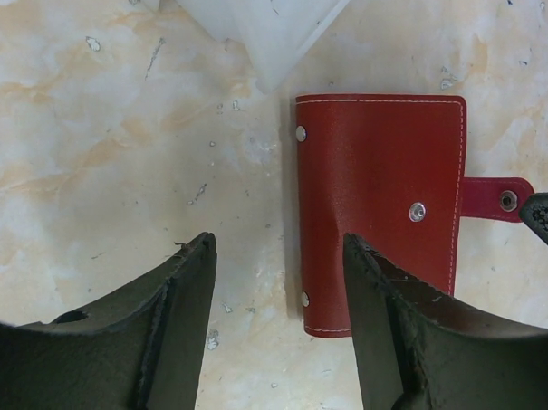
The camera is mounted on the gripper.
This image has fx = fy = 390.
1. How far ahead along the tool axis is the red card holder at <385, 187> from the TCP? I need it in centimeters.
2.9
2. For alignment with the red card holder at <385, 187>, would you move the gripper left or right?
right
